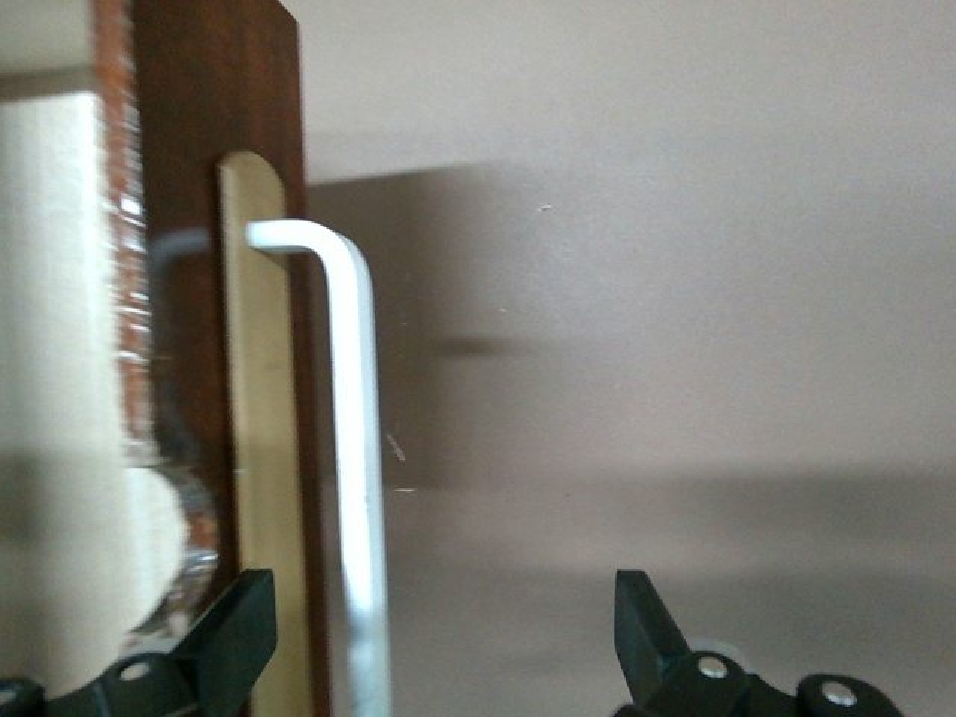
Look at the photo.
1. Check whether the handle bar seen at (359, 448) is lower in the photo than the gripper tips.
no
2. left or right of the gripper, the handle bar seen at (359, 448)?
left
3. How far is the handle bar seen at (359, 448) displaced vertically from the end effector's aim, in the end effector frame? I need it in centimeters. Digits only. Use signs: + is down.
-4
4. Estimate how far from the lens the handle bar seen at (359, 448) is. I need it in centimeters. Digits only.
16
